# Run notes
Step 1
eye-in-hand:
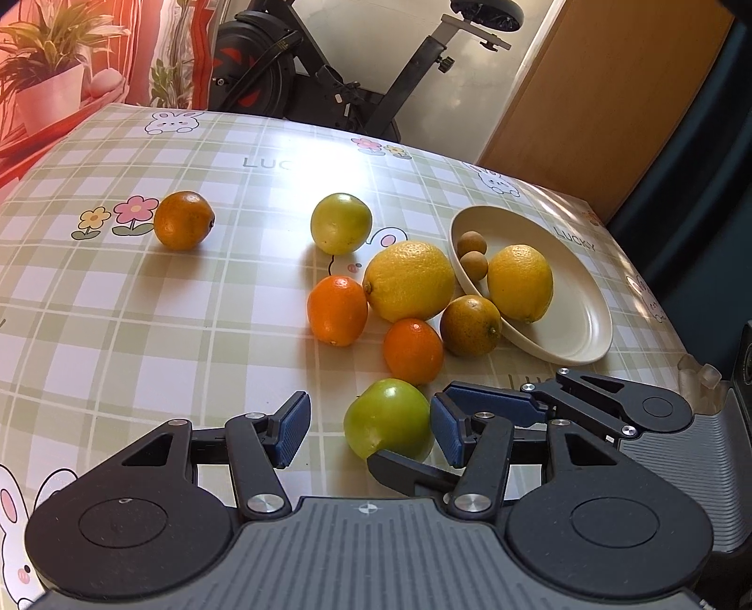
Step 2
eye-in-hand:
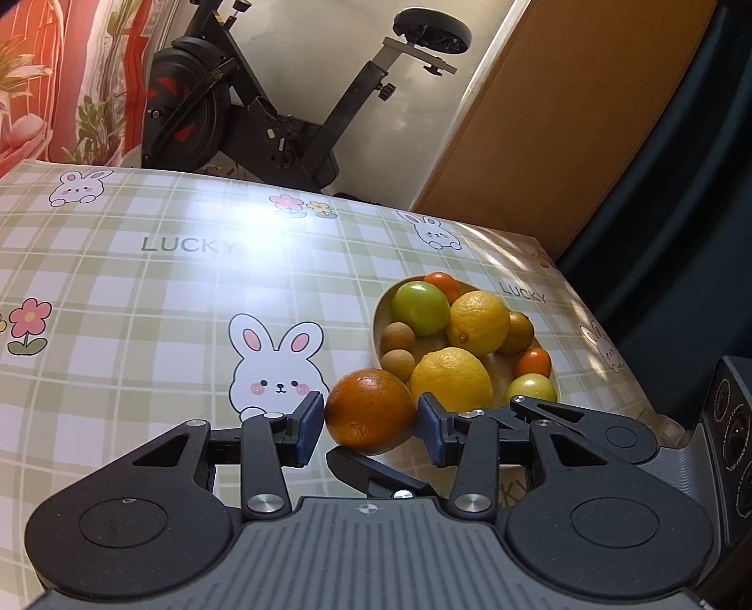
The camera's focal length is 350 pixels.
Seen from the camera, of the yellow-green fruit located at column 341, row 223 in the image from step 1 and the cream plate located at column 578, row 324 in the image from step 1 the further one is the cream plate.
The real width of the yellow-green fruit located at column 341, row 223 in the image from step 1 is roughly 0.044 m.
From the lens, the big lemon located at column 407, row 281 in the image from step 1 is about 0.208 m away.
